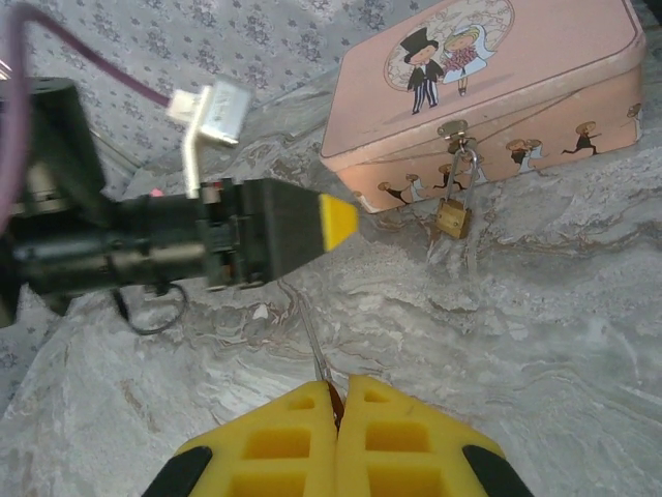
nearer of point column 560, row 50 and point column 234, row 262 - Point column 234, row 262.
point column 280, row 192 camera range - 23.0 cm.
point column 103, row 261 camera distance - 23.6 cm.
